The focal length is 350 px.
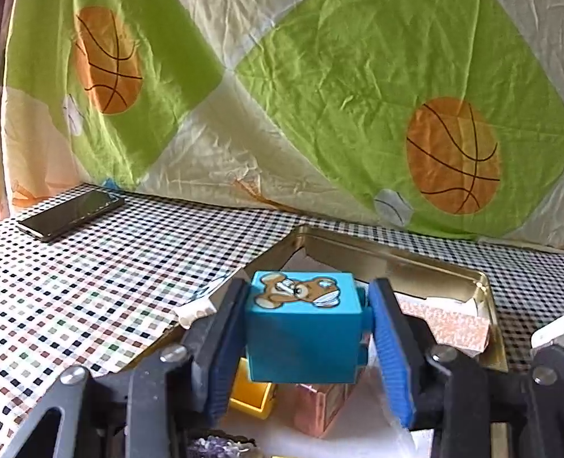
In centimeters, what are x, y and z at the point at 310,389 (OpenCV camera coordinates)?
(1.3, 8.1, 16.2)

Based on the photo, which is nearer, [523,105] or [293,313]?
[293,313]

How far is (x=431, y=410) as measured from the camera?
6.5 centimetres

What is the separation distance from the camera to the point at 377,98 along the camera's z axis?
0.403 metres

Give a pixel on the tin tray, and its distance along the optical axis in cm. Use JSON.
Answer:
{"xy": [432, 266], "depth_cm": 30.9}

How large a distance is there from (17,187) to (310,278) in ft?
1.984

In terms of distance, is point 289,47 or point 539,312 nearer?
point 539,312

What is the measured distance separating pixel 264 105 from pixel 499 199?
1.186 ft

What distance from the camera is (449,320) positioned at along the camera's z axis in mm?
218

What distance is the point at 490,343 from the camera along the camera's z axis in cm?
21.0

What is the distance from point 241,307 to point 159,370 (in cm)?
3.8

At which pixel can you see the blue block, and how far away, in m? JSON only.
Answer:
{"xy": [301, 334], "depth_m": 0.109}

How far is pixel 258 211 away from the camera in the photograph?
1.678 ft

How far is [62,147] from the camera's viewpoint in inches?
19.49

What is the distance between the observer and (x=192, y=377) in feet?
0.255

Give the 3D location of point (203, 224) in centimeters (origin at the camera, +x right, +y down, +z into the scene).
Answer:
(-10.4, -0.5, 45.2)

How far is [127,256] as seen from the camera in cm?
34.9

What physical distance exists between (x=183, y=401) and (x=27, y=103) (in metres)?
0.611
